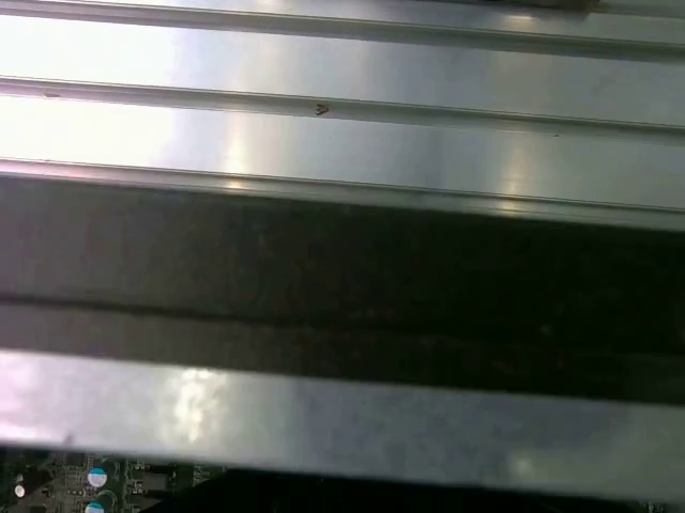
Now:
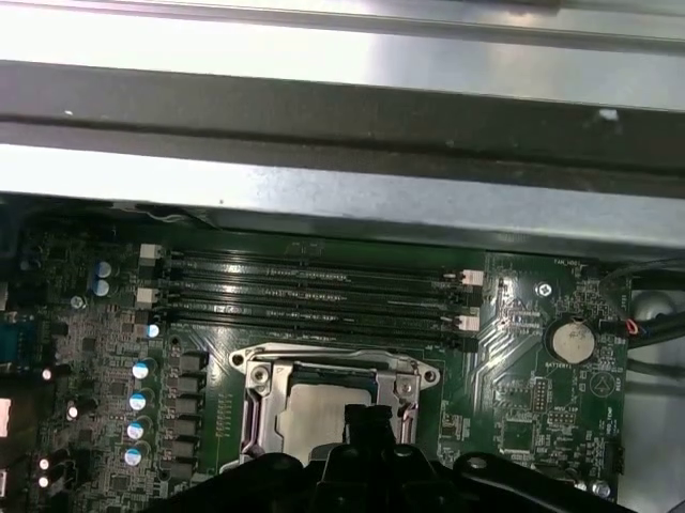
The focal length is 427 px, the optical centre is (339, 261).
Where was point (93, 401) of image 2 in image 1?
[42, 476]
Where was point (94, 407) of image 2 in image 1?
[44, 484]
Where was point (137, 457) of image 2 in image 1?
out of view
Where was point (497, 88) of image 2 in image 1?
[514, 104]
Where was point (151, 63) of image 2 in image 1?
[116, 75]
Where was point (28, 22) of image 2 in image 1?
out of view
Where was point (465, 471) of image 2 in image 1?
on the gripper
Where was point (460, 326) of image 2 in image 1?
hidden
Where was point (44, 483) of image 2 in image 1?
out of view
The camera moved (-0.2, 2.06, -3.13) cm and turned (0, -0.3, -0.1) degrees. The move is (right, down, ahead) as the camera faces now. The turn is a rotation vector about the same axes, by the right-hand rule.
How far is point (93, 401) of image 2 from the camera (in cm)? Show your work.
Match in image 1: (42, 476)
Lens distortion: small
Without the rotation = (42, 476) rotated by (0, 0.3, 0.1) degrees = (45, 475)
Parallax in y = 475 - 401 = 74 px
Pixels from centre = 475 - 261 = 214 px
Depth = (focal length · move down - pixels from centre · move ahead) / parallax = (427 · 2.06 - 214 · (-3.13)) / 74 = (879.62 - (-669.82)) / 74 = 1549.44 / 74 = 20.9 cm
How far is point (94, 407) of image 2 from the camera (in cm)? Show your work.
Match in image 1: (44, 484)
Lens distortion: small
Without the rotation = (44, 484) rotated by (0, 0.3, 0.1) degrees = (47, 483)
Parallax in y = 483 - 407 = 76 px
Pixels from centre = 483 - 261 = 222 px
Depth = (focal length · move down - pixels from centre · move ahead) / parallax = (427 · 2.06 - 222 · (-3.13)) / 76 = (879.62 - (-694.86)) / 76 = 1574.48 / 76 = 20.7 cm
